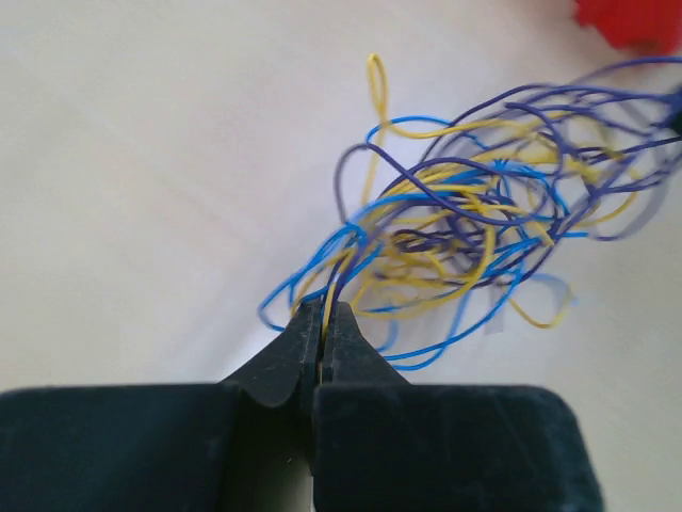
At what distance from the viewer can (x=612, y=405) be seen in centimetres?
25.0

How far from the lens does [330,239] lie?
24.7 centimetres

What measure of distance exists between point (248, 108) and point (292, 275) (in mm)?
107

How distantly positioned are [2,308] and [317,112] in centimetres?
21.5

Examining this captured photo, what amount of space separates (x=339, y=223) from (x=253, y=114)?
0.282 ft

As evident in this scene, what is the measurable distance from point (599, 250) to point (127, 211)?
29.0 cm

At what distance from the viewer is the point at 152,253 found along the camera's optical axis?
243 mm

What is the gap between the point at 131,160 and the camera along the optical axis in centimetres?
24.8

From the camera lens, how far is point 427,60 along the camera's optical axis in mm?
267

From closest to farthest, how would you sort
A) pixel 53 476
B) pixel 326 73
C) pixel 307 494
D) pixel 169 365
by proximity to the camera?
1. pixel 53 476
2. pixel 307 494
3. pixel 169 365
4. pixel 326 73

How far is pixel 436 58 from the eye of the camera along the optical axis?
0.268 metres

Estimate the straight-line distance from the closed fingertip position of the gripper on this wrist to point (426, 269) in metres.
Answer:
0.106

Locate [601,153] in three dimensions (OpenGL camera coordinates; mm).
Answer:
(165, 70, -264)

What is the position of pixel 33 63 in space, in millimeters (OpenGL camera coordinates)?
(-189, 120, -251)

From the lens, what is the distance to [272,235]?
0.248 m

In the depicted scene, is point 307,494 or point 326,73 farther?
point 326,73

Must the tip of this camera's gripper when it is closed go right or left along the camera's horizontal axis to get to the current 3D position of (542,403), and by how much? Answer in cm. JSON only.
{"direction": "right", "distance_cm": 2.2}

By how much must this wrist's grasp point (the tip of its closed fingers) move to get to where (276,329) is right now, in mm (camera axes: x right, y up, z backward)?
(-33, -23, -93)

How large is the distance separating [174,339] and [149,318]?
0.019 metres

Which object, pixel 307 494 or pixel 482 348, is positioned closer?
pixel 307 494

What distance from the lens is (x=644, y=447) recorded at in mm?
248

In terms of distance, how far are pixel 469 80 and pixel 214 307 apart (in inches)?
8.40

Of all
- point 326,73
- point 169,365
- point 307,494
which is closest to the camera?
point 307,494

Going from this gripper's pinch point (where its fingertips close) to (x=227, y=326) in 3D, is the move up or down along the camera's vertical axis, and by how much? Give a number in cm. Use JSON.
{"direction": "down", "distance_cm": 2.1}

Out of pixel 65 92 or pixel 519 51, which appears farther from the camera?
pixel 519 51

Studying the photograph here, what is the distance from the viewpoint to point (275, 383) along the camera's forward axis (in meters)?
0.077

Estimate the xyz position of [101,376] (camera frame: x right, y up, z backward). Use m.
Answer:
(-0.137, -0.064, -0.233)
